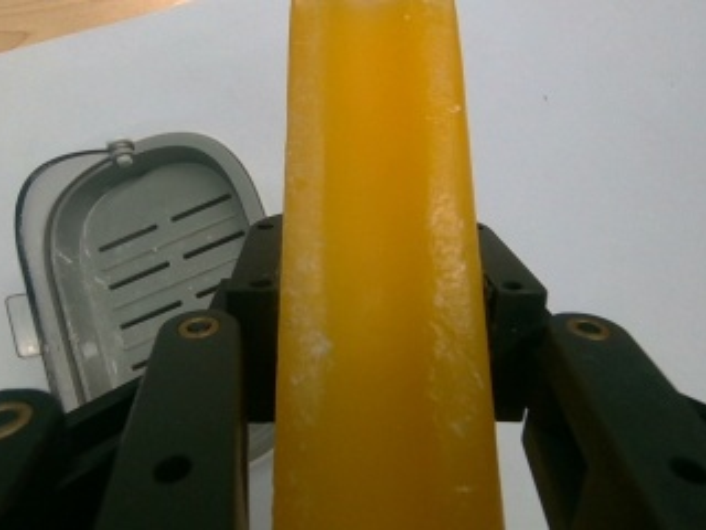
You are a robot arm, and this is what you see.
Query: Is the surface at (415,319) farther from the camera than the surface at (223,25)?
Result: No
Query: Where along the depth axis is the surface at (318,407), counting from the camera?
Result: 7.0 centimeters
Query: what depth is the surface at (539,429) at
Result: 8.0 centimeters
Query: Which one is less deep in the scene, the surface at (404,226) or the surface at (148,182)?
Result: The surface at (404,226)
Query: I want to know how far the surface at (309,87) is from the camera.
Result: 8.3 centimeters
